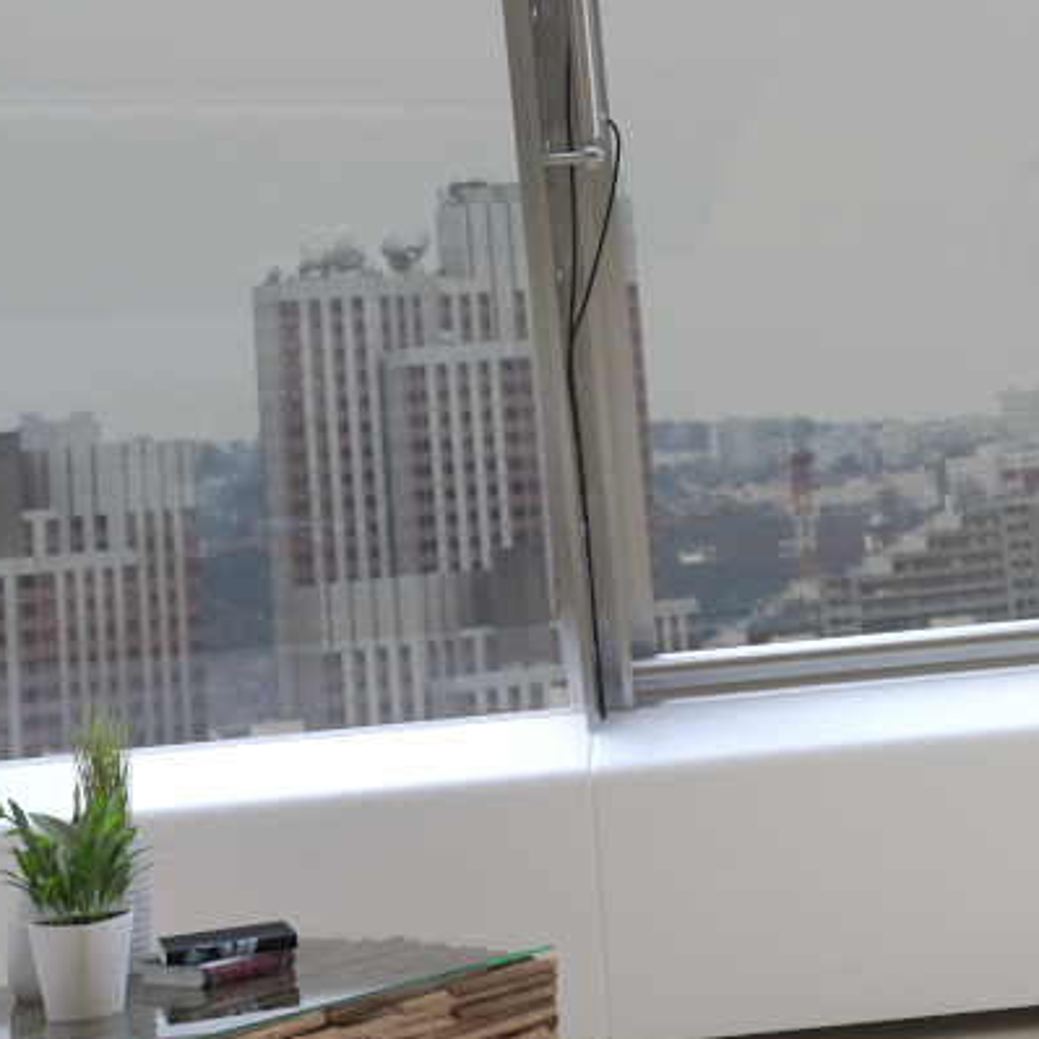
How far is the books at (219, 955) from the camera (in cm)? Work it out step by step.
Opposite edges: (142, 968), (295, 948)
True size ≈ 26.8 cm
Apparent size = sqrt((295 - 142)^2 + (968 - 948)^2) = 154 px
Focal length ≈ 2310 px
Distance from the camera = focal length * true size / apparent size = 2310 * 26.8 / 154 = 402.0 cm
